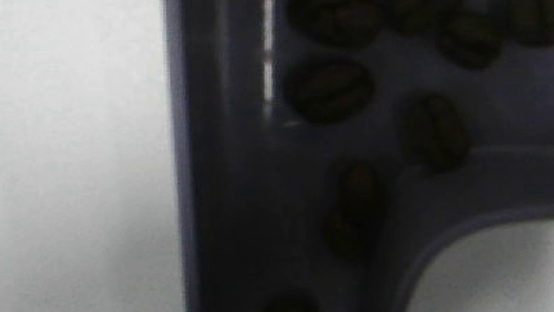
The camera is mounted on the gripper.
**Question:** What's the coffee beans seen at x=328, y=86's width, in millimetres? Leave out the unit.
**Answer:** 10

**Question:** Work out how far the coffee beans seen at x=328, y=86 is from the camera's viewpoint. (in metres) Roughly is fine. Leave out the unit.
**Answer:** 0.11

